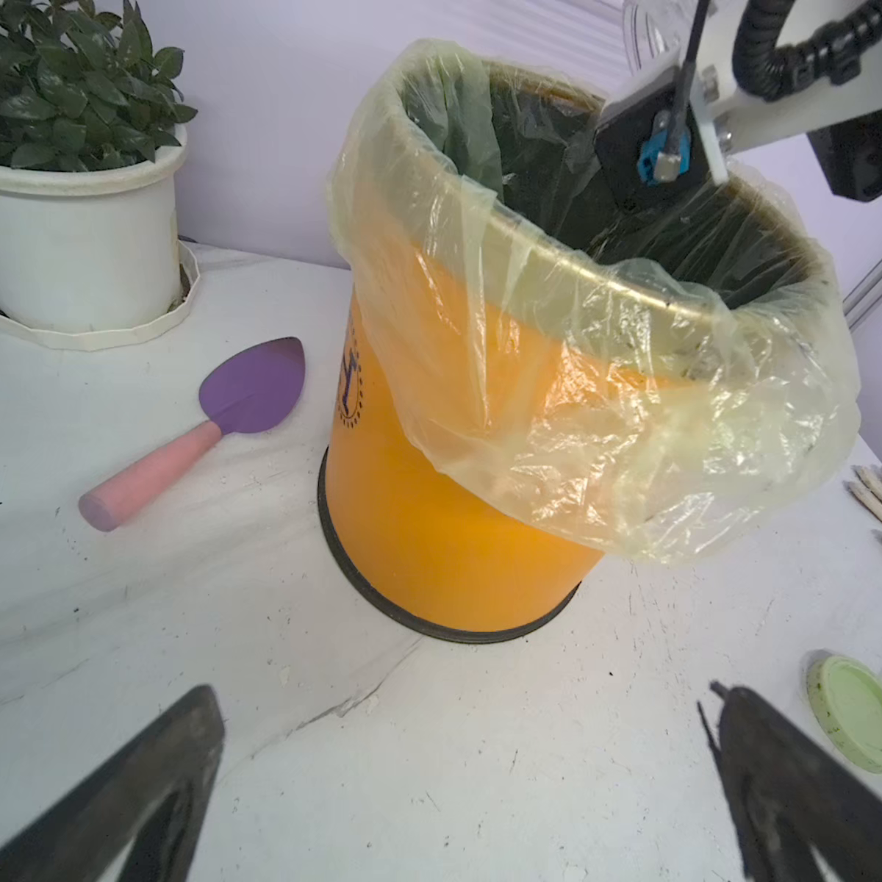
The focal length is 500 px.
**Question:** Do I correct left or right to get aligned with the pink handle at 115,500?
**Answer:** left

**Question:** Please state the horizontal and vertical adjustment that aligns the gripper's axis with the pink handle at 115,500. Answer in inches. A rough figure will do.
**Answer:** 9 left, 3 down

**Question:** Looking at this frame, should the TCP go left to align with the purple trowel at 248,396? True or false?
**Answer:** true

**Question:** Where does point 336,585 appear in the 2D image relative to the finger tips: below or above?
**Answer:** above

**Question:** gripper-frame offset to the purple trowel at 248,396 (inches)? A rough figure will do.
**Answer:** 7 left, 3 down, 12 forward

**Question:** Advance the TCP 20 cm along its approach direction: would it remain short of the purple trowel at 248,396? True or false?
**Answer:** true

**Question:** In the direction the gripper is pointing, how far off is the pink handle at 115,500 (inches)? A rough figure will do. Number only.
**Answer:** 7

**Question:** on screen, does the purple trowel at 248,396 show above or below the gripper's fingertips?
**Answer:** above

